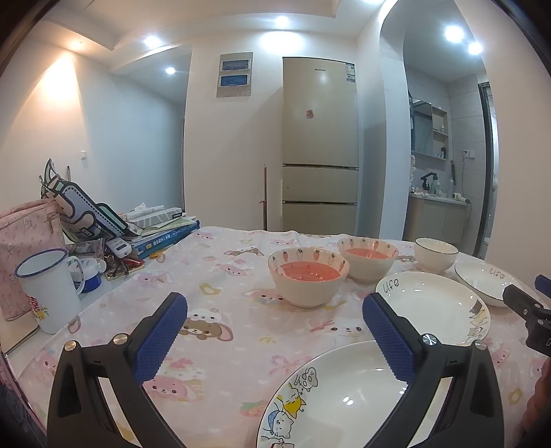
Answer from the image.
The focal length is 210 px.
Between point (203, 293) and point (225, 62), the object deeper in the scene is point (225, 62).
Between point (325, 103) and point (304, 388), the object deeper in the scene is point (325, 103).
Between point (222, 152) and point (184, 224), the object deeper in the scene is point (222, 152).
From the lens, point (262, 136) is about 1.71m away.
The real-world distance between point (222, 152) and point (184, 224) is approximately 1.37m.
